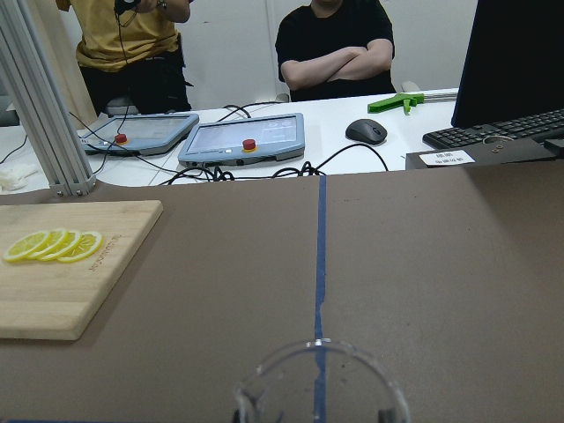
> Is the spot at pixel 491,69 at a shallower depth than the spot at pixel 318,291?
No.
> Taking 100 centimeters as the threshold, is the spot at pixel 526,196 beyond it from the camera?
No.
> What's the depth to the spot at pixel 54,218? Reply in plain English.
The distance from the camera to the spot at pixel 54,218 is 57.7 centimeters.
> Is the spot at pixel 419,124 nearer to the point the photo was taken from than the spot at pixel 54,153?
No.
